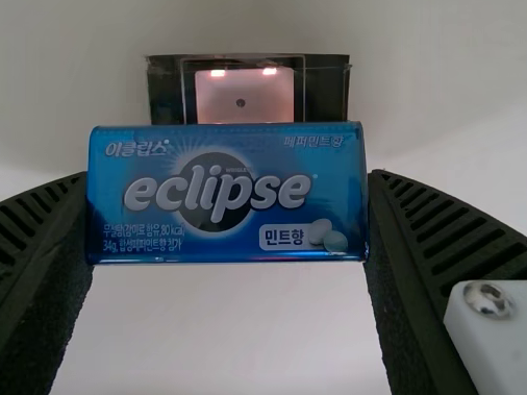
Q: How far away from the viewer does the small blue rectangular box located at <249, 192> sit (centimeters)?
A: 10.4 centimeters.
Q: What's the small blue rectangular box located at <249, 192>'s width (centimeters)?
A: 3.5 centimeters.
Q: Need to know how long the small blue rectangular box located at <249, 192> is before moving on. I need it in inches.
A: 2.9 inches.
